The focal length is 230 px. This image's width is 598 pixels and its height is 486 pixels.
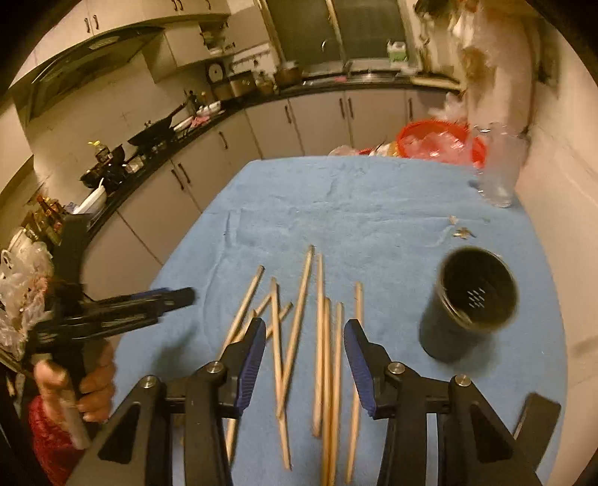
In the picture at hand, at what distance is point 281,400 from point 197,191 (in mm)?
1220

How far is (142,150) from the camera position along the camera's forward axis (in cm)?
100.2

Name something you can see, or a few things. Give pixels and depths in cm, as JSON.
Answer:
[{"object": "blue cloth", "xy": [374, 209], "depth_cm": 36.7}, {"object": "dark cup", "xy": [471, 303], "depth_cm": 19.7}, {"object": "chopsticks", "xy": [319, 337], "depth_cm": 24.8}]

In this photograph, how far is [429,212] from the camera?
13.19 inches

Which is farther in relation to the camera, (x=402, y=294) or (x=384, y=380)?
(x=402, y=294)

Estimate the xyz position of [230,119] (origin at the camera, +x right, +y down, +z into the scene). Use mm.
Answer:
(-474, -947, 1237)

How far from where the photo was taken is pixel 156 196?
2.948 feet

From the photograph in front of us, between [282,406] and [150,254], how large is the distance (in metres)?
1.020

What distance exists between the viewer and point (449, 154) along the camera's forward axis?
1.710ft

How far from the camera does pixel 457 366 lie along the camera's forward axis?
18.9 centimetres

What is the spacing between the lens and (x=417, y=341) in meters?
0.222

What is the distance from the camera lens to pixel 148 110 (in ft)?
3.546

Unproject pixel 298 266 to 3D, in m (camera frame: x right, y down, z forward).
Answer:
(-0.005, 0.004, 0.325)

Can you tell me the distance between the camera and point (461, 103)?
71.0 centimetres

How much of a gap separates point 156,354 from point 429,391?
1.160 feet

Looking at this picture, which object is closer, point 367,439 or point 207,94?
point 367,439

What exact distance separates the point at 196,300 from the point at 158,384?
0.950ft

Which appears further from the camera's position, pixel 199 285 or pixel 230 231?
pixel 230 231
